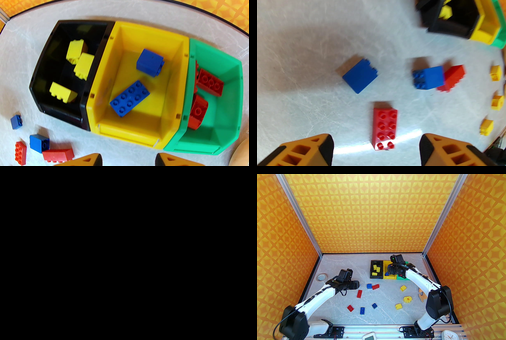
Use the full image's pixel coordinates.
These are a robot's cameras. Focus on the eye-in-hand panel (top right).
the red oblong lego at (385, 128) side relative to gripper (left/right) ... right
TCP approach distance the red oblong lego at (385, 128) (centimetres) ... 6
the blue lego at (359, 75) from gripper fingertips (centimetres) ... 10
